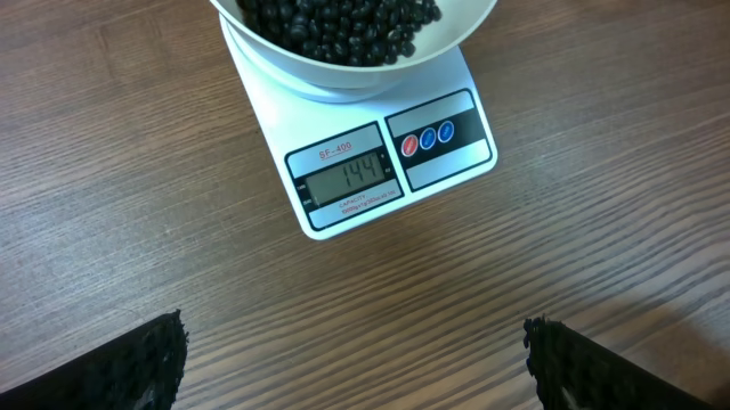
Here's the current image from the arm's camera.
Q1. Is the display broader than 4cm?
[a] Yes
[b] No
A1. [b]

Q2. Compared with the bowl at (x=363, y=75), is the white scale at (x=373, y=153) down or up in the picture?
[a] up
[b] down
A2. [b]

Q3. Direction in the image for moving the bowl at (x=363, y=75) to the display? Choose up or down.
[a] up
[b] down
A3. [b]

